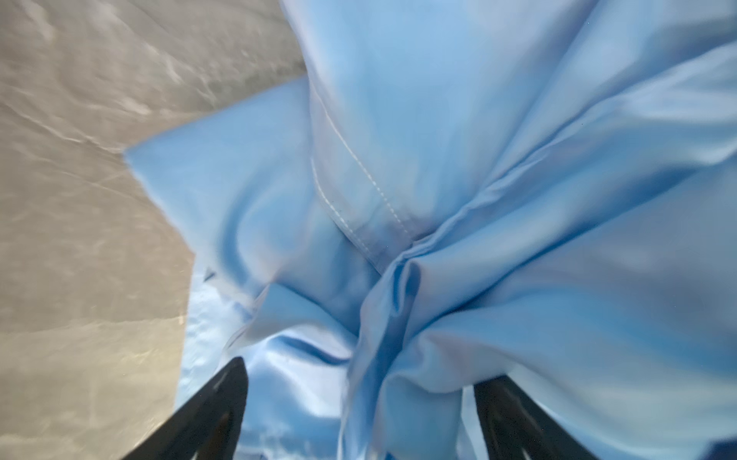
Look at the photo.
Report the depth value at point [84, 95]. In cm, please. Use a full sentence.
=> From the lens, point [84, 95] is about 13.3 cm away.
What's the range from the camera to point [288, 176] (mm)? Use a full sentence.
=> The depth of point [288, 176] is 113 mm.
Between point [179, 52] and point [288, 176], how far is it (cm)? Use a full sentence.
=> The straight-line distance between point [288, 176] and point [179, 52] is 9.6 cm.
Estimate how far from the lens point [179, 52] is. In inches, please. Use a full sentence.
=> In camera coordinates, point [179, 52] has a depth of 5.4 in.
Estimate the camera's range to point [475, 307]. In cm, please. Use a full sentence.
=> Seen from the camera, point [475, 307] lies at a depth of 10.3 cm.
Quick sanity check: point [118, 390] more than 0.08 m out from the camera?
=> Yep
